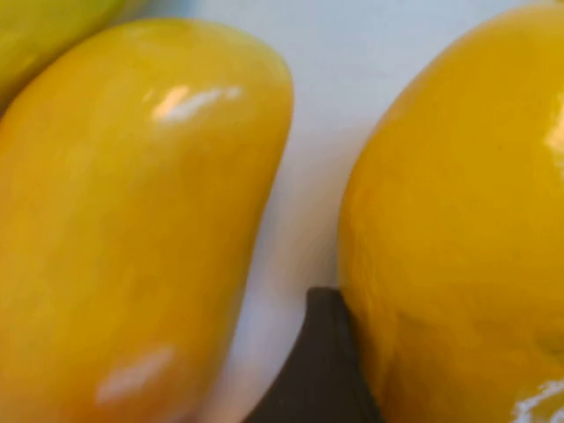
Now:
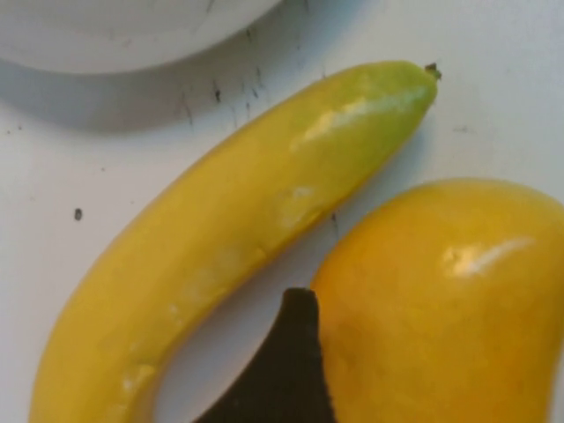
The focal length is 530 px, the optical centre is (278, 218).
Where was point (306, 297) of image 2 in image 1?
on the gripper
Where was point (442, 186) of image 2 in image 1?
[174, 32]
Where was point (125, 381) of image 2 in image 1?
out of view
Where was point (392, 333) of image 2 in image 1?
[86, 188]
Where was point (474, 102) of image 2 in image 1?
out of view
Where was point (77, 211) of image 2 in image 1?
out of view
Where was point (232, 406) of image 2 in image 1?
on the gripper
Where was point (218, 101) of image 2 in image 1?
out of view
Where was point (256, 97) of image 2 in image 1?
out of view
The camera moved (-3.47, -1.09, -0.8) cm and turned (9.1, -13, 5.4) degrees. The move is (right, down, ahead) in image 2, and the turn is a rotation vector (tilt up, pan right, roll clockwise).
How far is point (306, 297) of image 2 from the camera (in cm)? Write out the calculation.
Same point in image 1: it moves with the camera, so can't triangulate
Depth by eye ≈ 10.6 cm
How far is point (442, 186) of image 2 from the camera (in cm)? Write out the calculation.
Same point in image 1: (174, 32)
Lens distortion: small
With the camera's turn undone = (174, 32) rotated by (-9.1, 13, -5.4) degrees = (285, 130)
Parallax in x = 285 − 442 = -157 px
Pixels from centre = 285 − 278 = 7 px
Depth = (focal length × move right − pixels from centre × move ahead) ÷ parallax = (530 × (-3.47) − 7 × (-0.8)) ÷ (-157) = (-1839.1 − (-5.6)) ÷ (-157) = -1833.5 ÷ (-157) = 11.7 cm
